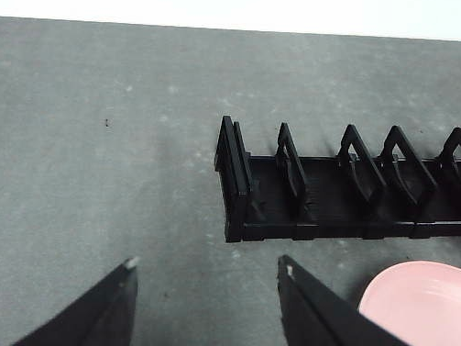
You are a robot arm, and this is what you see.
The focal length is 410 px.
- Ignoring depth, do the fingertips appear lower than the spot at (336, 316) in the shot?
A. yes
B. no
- B
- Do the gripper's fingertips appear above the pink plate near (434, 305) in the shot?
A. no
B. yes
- B
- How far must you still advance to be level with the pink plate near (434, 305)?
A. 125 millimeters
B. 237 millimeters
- B
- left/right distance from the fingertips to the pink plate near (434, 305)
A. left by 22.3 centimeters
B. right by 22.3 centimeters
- B
